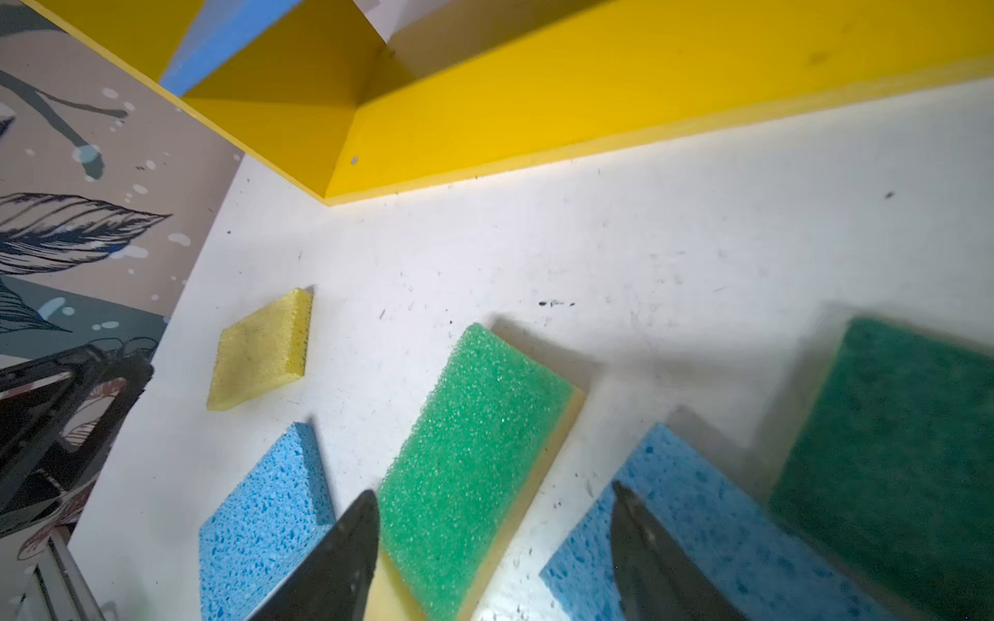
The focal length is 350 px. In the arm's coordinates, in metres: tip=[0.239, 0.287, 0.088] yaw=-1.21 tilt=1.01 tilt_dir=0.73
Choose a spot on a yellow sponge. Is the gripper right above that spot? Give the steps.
Yellow sponge: at (264, 345)
Where the gripper would land: (579, 496)
Error right in the image ~ -0.268 m
Error up in the image ~ 0.109 m
Image right, in the arm's axes = (cos(yaw), sin(yaw)) = (cos(-1.21), sin(-1.21)) = (0.353, -0.936)
Image up, in the arm's axes = (-sin(yaw), cos(yaw)) = (0.936, 0.353)
Move = error right * image right + error up * image up = -0.268 * (0.353, -0.936) + 0.109 * (0.936, 0.353) = (0.007, 0.289) m
Target = tip + move = (0.239, 0.287) + (0.007, 0.289) = (0.246, 0.576) m
Length of the move = sqrt(0.007**2 + 0.289**2) = 0.289 m
Lined up (within 0.02 m)? 0.289 >= 0.02, so no
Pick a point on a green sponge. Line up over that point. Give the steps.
Green sponge: at (467, 471)
Where the gripper would land: (579, 496)
Error right in the image ~ -0.046 m
Error up in the image ~ 0.010 m
Image right, in the arm's axes = (cos(yaw), sin(yaw)) = (cos(-1.21), sin(-1.21)) = (0.353, -0.936)
Image up, in the arm's axes = (-sin(yaw), cos(yaw)) = (0.936, 0.353)
Move = error right * image right + error up * image up = -0.046 * (0.353, -0.936) + 0.010 * (0.936, 0.353) = (-0.007, 0.047) m
Target = tip + move = (0.239, 0.287) + (-0.007, 0.047) = (0.232, 0.334) m
Length of the move = sqrt((-0.007)**2 + 0.047**2) = 0.048 m
Already lined up (within 0.02 m)? 0.048 >= 0.02, so no
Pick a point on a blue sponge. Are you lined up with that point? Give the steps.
Blue sponge: at (274, 518)
Where the gripper would land: (579, 496)
Error right in the image ~ -0.207 m
Error up in the image ~ -0.015 m
Image right, in the arm's axes = (cos(yaw), sin(yaw)) = (cos(-1.21), sin(-1.21)) = (0.353, -0.936)
Image up, in the arm's axes = (-sin(yaw), cos(yaw)) = (0.936, 0.353)
Move = error right * image right + error up * image up = -0.207 * (0.353, -0.936) + (-0.015) * (0.936, 0.353) = (-0.087, 0.188) m
Target = tip + move = (0.239, 0.287) + (-0.087, 0.188) = (0.152, 0.475) m
Length of the move = sqrt((-0.087)**2 + 0.188**2) = 0.207 m
Lined up (within 0.02 m)? 0.207 >= 0.02, so no
